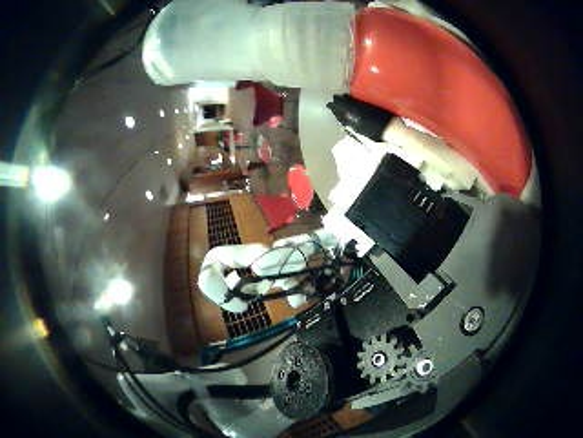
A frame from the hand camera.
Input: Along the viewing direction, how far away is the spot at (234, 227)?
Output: 377.9 cm
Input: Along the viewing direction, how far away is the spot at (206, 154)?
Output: 524.4 cm
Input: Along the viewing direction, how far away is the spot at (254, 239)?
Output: 361.1 cm
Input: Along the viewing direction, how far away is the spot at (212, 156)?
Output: 535.1 cm
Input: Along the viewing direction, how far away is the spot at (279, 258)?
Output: 44.3 cm
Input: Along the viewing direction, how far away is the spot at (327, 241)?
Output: 63.6 cm
